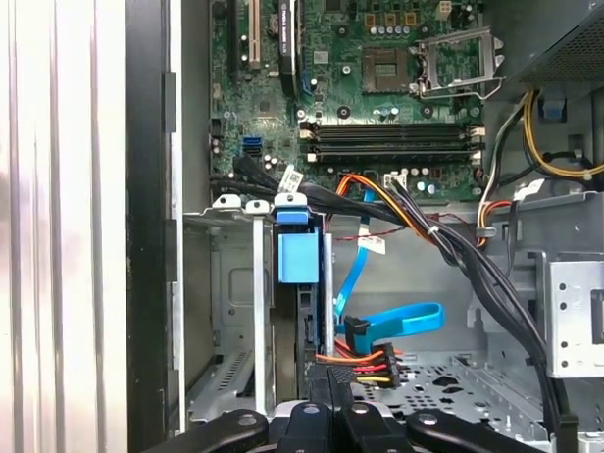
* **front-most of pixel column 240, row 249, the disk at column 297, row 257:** the disk at column 297, row 257
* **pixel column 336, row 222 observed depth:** 30.5 centimetres
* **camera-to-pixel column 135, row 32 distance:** 19.5 centimetres
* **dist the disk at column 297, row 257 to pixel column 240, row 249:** 16.5 centimetres
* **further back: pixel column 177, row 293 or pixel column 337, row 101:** pixel column 337, row 101
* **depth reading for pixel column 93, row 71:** 37.6 centimetres
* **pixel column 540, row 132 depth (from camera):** 35.9 centimetres
